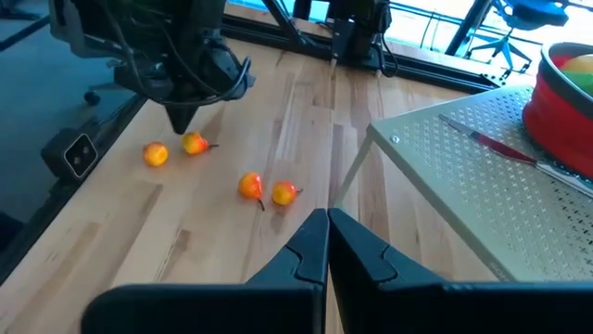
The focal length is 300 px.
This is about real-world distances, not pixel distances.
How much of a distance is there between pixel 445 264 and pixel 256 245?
0.249m

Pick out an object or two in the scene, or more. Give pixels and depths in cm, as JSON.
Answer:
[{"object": "knife", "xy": [501, 147], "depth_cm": 32.4}]

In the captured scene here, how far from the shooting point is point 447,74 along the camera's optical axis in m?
0.739

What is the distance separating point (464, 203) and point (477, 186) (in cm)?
3.2

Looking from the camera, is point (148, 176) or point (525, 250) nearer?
point (525, 250)

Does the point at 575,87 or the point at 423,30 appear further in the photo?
the point at 423,30

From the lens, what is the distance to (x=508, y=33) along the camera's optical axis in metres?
2.881

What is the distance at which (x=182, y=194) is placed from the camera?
38.9cm

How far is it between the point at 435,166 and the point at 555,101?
140mm

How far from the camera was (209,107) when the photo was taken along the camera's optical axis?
0.510 meters

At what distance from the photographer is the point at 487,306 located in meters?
0.035

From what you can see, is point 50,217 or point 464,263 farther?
point 464,263

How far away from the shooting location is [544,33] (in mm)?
2906

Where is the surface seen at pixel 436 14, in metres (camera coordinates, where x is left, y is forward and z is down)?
(-1.368, 3.034, -1.554)

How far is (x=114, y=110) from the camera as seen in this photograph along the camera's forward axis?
1.491 ft

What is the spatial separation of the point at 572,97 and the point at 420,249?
0.235 metres

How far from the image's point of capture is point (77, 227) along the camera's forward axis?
0.335 meters

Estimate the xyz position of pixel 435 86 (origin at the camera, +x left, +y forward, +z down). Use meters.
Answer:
(-0.315, 0.707, -0.189)
